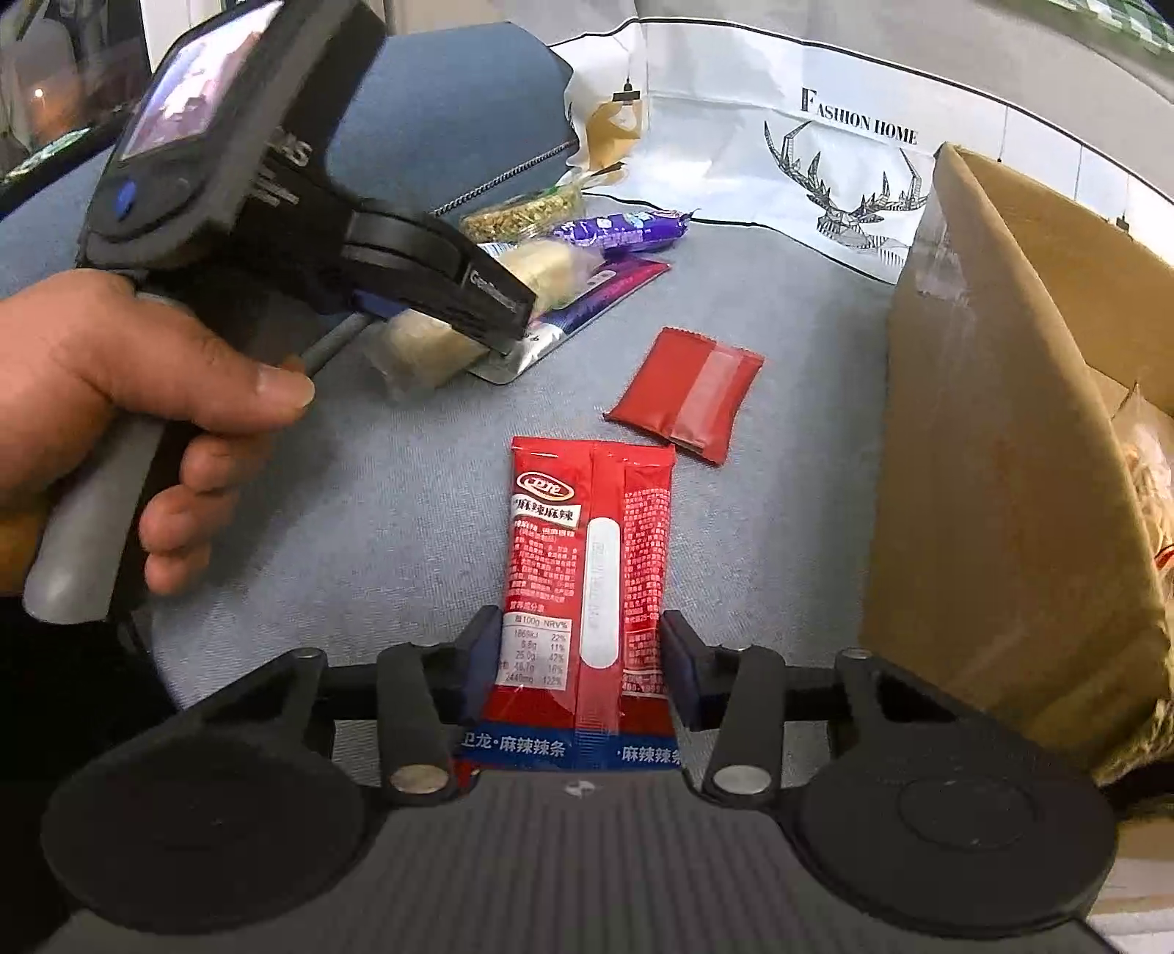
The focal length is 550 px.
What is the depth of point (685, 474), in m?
0.23
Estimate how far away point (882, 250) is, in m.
0.37
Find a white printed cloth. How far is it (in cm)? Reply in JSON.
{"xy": [793, 147], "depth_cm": 43.7}
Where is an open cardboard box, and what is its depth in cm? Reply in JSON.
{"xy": [1013, 441], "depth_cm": 9.9}
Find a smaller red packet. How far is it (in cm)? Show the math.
Location: (687, 393)
Opposite edges: (638, 370), (738, 410)
Size in the image = sqrt((738 - 638)^2 + (410 - 370)^2) = 108 px
Real size: about 5.1 cm
Distance from the camera = focal length * real size / size in the image = 550 * 5.1 / 108 = 26.0 cm
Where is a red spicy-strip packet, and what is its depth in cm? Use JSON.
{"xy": [588, 558], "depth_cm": 15.0}
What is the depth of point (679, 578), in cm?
19.9
